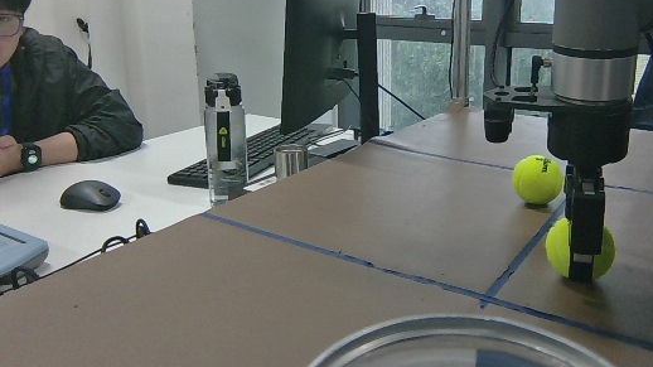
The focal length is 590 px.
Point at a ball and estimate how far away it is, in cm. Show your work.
Location: (536, 174)
Edge pixels: (538, 155), (538, 203)
Span in pixels = 203 - 155 = 48 px
Actual span ≈ 6.4 cm
Depth = focal length × actual span / span in pixels = 590 × 6.4 / 48 = 78.7 cm
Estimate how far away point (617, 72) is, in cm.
48.8
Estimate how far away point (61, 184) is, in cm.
115.6
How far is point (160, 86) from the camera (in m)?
2.428
